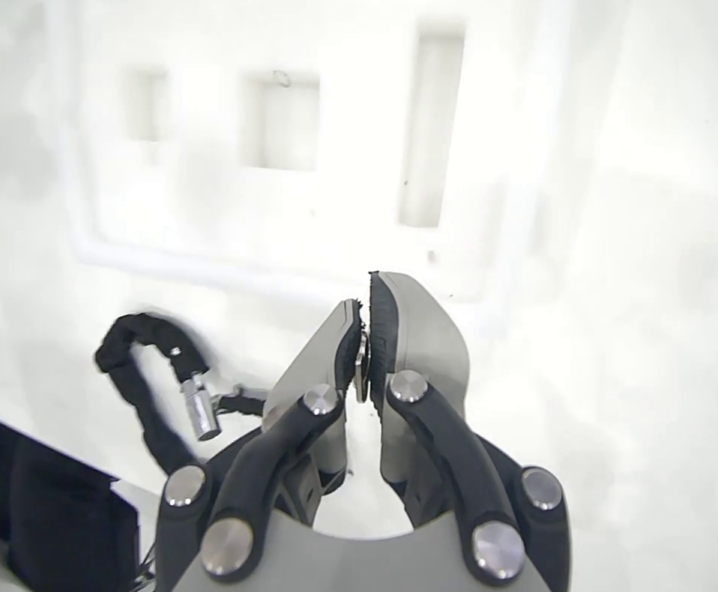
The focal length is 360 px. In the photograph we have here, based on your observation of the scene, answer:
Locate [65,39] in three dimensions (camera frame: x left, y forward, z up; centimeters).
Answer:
(18.7, 22.2, 16.3)

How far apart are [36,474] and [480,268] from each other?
0.702 m

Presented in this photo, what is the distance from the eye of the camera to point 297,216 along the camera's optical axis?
213 mm

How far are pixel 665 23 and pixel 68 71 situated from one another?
347 millimetres

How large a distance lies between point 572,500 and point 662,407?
97mm

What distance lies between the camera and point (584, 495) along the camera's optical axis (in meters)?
0.245

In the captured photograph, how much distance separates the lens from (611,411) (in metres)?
0.223

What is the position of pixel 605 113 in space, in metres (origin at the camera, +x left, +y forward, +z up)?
(-0.130, 0.179, 0.097)

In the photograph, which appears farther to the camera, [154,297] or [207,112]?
[154,297]

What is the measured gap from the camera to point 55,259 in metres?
0.330

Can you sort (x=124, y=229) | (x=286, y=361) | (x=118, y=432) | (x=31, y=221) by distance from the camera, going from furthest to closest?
1. (x=118, y=432)
2. (x=31, y=221)
3. (x=286, y=361)
4. (x=124, y=229)

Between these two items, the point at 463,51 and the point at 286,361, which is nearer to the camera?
the point at 463,51

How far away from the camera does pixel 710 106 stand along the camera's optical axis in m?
0.163

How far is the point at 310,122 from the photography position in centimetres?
20.4

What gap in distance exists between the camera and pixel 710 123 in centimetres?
16.4

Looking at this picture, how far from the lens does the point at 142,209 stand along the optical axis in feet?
0.790

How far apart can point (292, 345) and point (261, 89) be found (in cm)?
17.5

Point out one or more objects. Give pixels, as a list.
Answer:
- small metal key (361,368)
